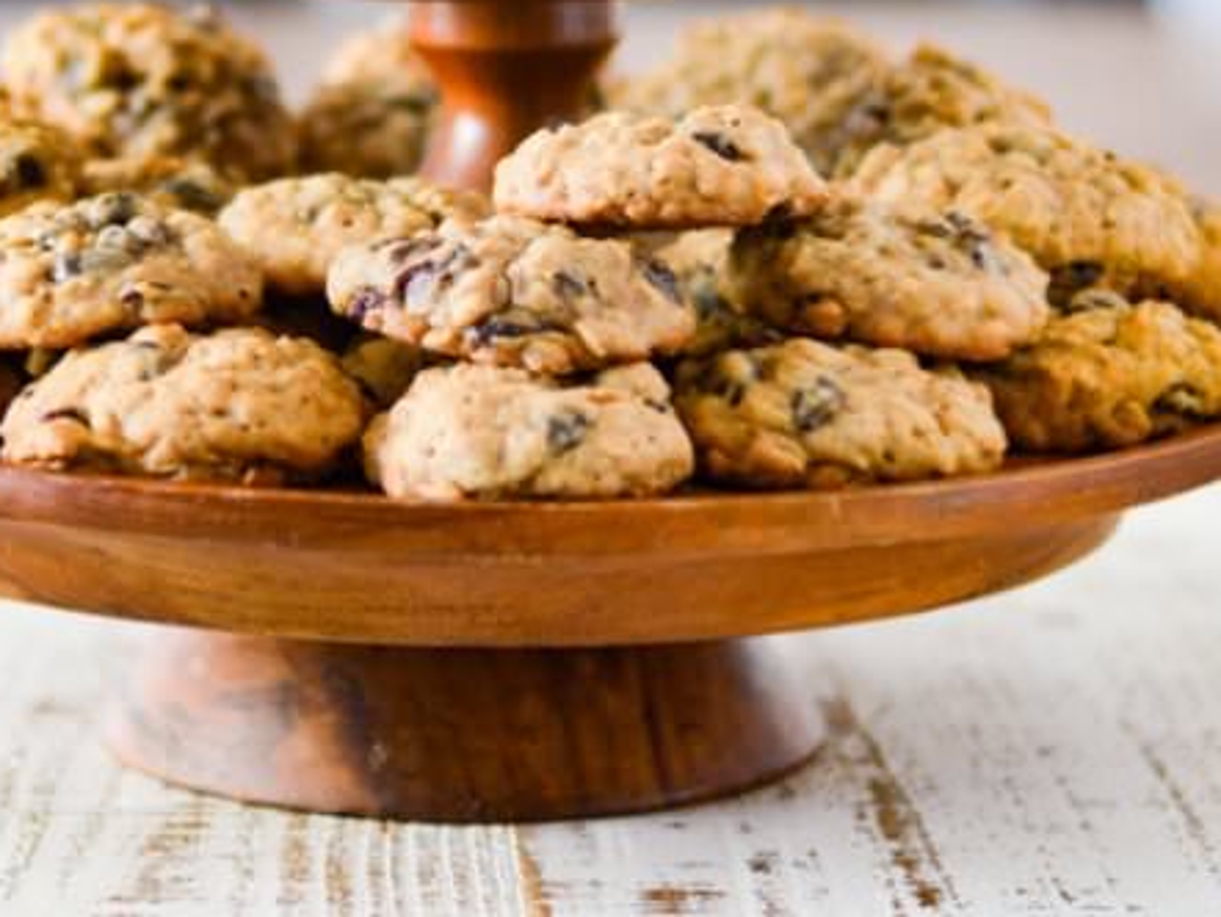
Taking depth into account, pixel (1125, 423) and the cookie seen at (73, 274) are nineteen centimetres apart.
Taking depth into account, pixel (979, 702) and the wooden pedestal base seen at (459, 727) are twelve centimetres apart.
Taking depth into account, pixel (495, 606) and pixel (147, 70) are nineteen centimetres apart.
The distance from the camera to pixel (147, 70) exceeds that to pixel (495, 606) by fifteen centimetres.
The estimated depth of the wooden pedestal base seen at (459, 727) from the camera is ninety-one centimetres.
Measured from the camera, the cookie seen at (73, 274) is eighty-eight centimetres away.
